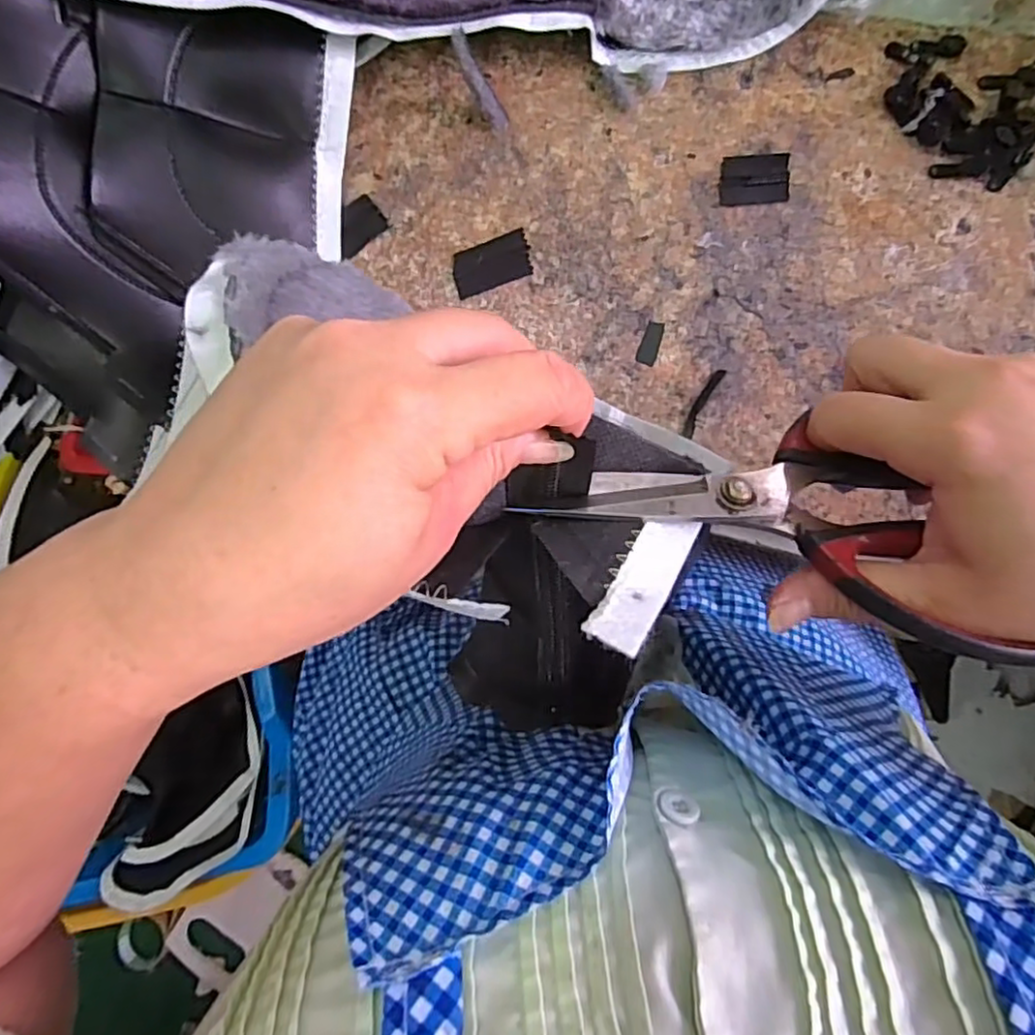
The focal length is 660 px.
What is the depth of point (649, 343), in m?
0.361
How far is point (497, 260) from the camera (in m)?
0.376
